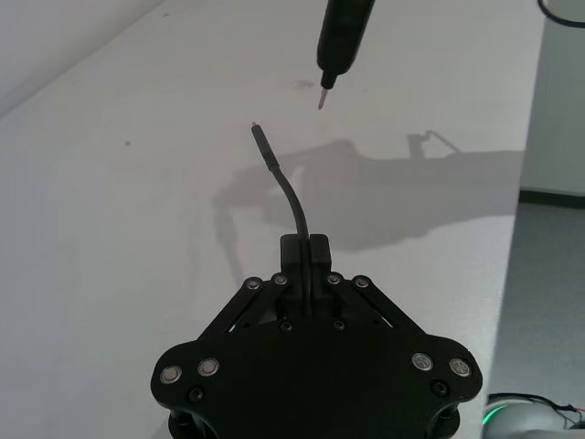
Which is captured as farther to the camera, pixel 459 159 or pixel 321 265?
pixel 459 159

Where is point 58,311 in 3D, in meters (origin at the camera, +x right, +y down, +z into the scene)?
(-0.172, 0.067, 0.264)

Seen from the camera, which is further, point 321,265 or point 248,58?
point 248,58

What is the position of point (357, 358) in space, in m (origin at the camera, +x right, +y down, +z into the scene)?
(0.019, 0.040, 0.105)

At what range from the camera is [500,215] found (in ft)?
0.890

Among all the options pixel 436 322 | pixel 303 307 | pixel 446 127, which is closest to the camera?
pixel 303 307

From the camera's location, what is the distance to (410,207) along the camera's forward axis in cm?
28.5

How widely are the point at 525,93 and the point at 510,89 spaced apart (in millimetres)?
14

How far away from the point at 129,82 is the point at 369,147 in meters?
0.299

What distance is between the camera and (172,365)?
0.104m

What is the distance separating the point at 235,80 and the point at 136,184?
0.551ft

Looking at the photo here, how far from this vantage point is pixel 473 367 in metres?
0.103

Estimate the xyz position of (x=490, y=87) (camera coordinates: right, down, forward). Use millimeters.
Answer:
(194, -131, 349)

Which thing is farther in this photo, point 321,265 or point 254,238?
point 254,238

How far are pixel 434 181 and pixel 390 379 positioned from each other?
22.9 cm

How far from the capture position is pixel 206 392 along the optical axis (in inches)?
3.76

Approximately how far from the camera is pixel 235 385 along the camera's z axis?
0.097 meters

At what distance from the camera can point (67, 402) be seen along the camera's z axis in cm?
23.0

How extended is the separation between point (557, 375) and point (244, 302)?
1071 mm

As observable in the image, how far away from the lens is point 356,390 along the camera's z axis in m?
0.096

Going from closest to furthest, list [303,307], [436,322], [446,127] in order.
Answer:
[303,307] → [436,322] → [446,127]

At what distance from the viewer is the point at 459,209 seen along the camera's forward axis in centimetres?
27.8

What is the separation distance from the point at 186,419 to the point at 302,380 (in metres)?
0.034
